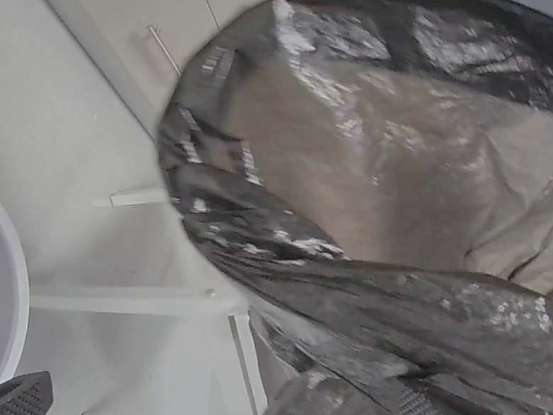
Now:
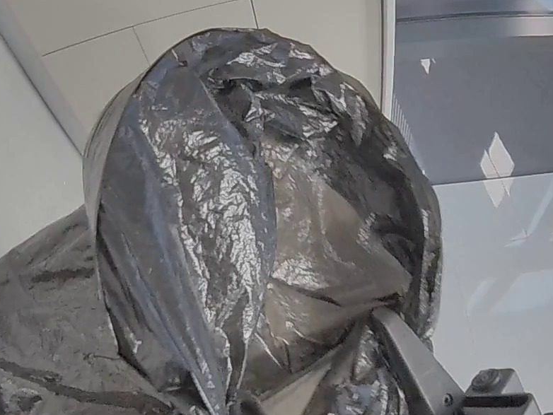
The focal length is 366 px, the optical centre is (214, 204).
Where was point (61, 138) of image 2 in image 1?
[86, 64]
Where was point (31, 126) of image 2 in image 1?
[52, 54]
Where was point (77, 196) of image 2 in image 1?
[109, 131]
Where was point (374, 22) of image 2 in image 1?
out of view
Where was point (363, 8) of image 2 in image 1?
out of view
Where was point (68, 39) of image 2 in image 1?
out of view
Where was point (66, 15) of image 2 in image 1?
out of view
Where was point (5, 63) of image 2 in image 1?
out of view
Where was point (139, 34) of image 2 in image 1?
out of view
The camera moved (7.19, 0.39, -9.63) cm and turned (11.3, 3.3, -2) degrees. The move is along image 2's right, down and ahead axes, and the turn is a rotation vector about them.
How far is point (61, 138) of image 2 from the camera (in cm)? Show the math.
In image 1: (86, 64)
Lens distortion: too large to triangulate
Depth ≈ 91.0 cm
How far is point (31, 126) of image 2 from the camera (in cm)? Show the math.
In image 1: (52, 54)
Lens distortion: too large to triangulate
Depth ≈ 80.4 cm
